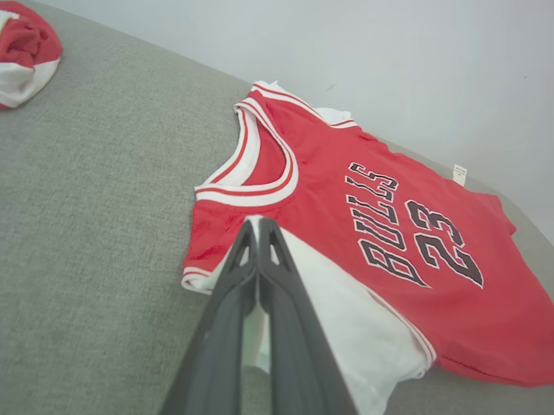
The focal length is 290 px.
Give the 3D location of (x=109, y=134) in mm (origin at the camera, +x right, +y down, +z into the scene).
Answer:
(-127, -56, 211)

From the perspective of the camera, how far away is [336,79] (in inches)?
23.72

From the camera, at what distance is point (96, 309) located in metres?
0.139

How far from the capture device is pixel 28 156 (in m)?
0.170

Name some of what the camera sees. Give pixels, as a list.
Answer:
- white sleeve [348, 327]

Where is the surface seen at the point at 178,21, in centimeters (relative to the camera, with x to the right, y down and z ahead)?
(-17.1, -32.3, 49.5)

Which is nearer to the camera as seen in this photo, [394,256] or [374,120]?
[394,256]

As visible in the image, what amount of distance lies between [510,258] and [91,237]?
0.464m

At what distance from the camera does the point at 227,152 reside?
26.0 cm

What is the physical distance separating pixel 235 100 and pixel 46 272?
270 millimetres

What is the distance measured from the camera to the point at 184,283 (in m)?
0.165

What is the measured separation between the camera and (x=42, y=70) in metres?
0.215

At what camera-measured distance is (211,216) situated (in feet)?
0.651

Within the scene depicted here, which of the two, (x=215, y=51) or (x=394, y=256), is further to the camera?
(x=215, y=51)

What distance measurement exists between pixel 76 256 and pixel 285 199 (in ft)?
0.503

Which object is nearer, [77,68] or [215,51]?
[77,68]

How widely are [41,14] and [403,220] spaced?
47.4cm

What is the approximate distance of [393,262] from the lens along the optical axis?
0.260 metres
